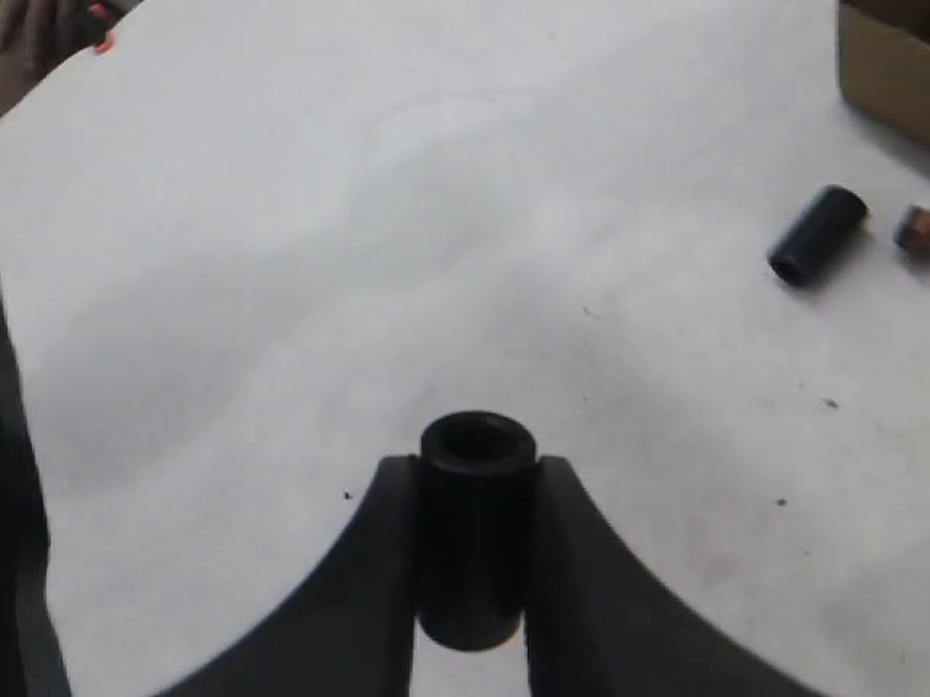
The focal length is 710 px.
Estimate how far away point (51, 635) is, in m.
0.31
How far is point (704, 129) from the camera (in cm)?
30.9
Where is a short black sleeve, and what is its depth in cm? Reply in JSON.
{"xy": [472, 583], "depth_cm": 11.2}
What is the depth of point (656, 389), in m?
0.26
